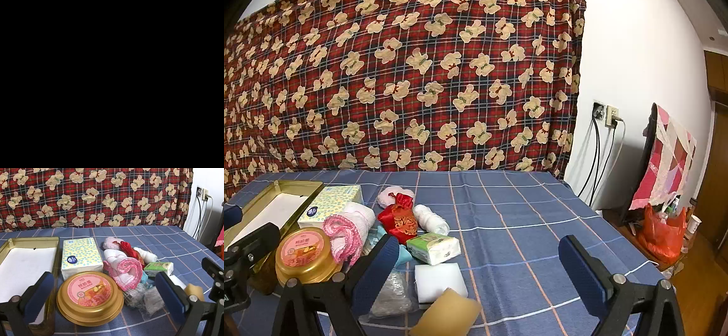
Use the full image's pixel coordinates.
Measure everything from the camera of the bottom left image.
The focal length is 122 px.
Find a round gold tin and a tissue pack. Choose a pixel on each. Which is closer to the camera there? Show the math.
Round gold tin: pixel (89, 298), depth ≈ 17.7 cm
Tissue pack: pixel (80, 257), depth ≈ 27.3 cm
Comparison: 17.7 < 27.3
Answer: round gold tin
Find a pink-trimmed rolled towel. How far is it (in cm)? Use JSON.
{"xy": [125, 273], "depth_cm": 21.2}
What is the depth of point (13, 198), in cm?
41.1
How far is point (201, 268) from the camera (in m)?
0.32
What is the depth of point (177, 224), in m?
0.68
